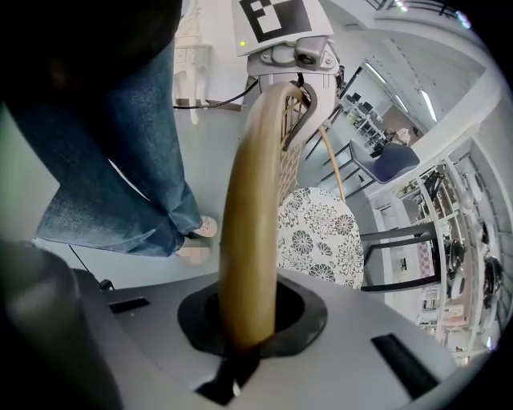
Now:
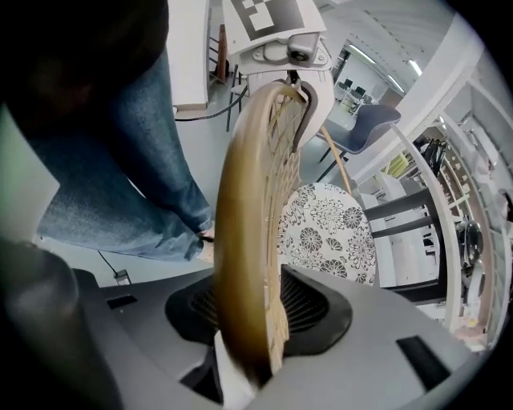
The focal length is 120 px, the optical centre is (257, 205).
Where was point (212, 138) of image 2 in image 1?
[211, 137]
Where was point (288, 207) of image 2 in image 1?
[283, 209]
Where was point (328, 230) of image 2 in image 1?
[319, 234]
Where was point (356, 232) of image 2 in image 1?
[346, 239]
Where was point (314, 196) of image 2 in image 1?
[309, 200]
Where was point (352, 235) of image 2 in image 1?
[342, 242]
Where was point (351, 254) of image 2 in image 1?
[340, 260]
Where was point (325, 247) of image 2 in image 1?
[316, 251]
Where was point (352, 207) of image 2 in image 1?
[344, 215]
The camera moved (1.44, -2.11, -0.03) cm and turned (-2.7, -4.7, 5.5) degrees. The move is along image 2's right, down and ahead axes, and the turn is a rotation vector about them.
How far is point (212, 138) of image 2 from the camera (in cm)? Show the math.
Same point in image 1: (211, 137)
Lens distortion: too large to triangulate
Depth by eye ≈ 106.6 cm
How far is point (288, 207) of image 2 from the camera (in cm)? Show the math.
Same point in image 1: (283, 209)
Lens distortion: small
With the camera's turn undone = (283, 209) rotated by (2.7, 4.7, -5.5) degrees = (294, 200)
Parallax in y = 200 - 207 = -7 px, too small to triangulate
Depth by eye ≈ 31.4 cm
